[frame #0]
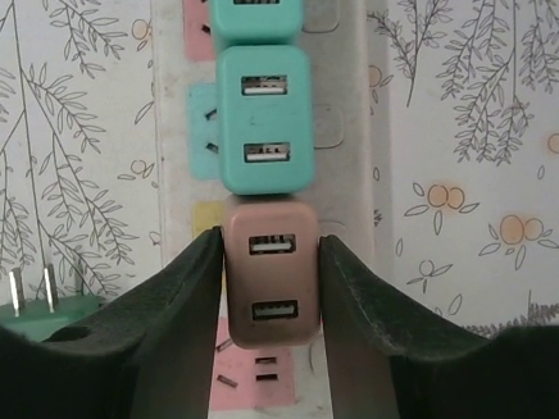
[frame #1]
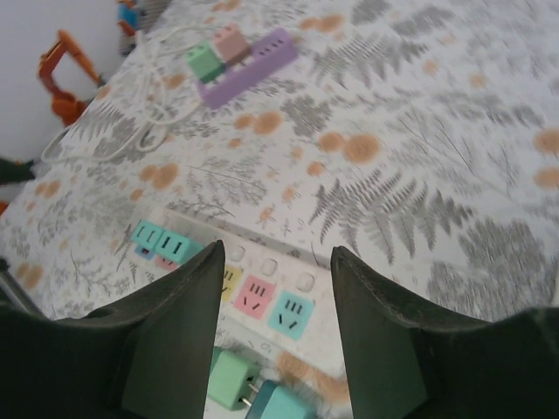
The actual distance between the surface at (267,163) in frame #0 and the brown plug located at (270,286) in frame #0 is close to 3 cm.
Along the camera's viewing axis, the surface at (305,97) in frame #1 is 47 cm out.
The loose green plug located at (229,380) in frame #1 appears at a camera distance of 30 cm.
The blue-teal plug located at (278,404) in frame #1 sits 27 cm from the camera.
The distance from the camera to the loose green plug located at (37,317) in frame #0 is 19 cm.
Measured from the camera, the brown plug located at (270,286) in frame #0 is 14 cm away.
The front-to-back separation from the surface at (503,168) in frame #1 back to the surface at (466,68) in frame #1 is 7 cm.
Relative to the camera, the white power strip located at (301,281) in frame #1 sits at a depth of 31 cm.
